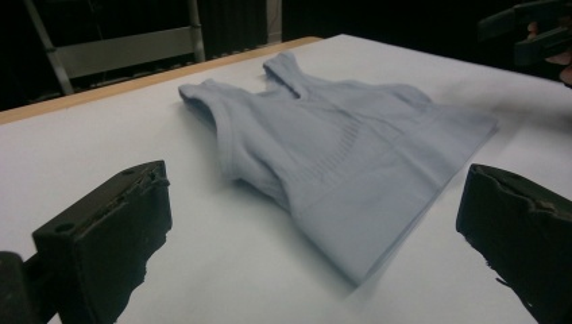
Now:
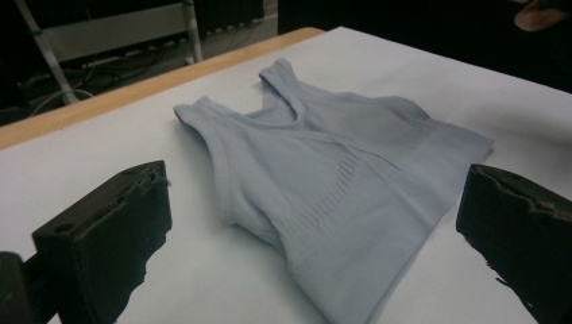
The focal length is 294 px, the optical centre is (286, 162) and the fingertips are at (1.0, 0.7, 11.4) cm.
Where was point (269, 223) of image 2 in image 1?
[271, 173]
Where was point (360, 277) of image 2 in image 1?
[366, 225]
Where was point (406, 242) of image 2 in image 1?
[413, 199]
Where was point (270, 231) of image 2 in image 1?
[273, 182]
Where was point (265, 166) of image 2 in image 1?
[268, 127]
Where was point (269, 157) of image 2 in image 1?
[272, 119]
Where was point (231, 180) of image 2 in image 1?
[234, 136]
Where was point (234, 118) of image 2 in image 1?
[238, 90]
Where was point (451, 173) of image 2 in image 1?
[457, 142]
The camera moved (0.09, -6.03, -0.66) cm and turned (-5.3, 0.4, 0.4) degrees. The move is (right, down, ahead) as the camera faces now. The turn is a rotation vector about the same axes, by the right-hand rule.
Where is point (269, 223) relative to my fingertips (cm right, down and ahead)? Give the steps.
Same point in image 1: (271, 173)
Lens distortion: small
With the camera's turn undone = (271, 173) rotated by (5.3, -0.4, -0.4) degrees = (269, 146)
Shift in y = 146 − 223 = -77 px
Pixels from centre = 146 − 162 = -16 px
Depth = (focal length × move down − pixels from centre × move ahead) ÷ shift = (294 × (-6.03) − (-16) × (-0.66)) ÷ (-77) = (-1772.82 − 10.56) ÷ (-77) = -1783.38 ÷ (-77) = 23.2 cm
Right of the camera = (x − centre x) × depth ÷ focal length = (269 − 286) × 23.2 ÷ 294 = -1.3 cm
Down from the camera = (y − centre y) × depth ÷ focal length = (223 − 162) × 23.2 ÷ 294 = 4.8 cm
From the fingertips = (right, down, depth) − fingertips = (-1.3, 4.8, 23.2) − (1.0, 0.7, 11.4) = (-2.3, 4.1, 11.8) cm
Between the fingers? no
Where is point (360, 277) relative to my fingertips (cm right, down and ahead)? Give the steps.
Same point in image 1: (366, 225)
Lens distortion: small
With the camera's turn undone = (366, 225) rotated by (5.3, -0.4, -0.4) degrees = (363, 196)
Shift in y = 196 − 277 = -81 px
Pixels from centre = 196 − 162 = 34 px
Depth = (focal length × move down − pixels from centre × move ahead) ÷ shift = (294 × (-6.03) − 34 × (-0.66)) ÷ (-81) = (-1772.82 − (-22.44)) ÷ (-81) = -1750.38 ÷ (-81) = 21.6 cm
Right of the camera = (x − centre x) × depth ÷ focal length = (360 − 286) × 21.6 ÷ 294 = 5.4 cm
Down from the camera = (y − centre y) × depth ÷ focal length = (277 − 162) × 21.6 ÷ 294 = 8.4 cm
From the fingertips = (right, down, depth) − fingertips = (5.4, 8.4, 21.6) − (1.0, 0.7, 11.4) = (4.4, 7.7, 10.2) cm
Between the fingers? no
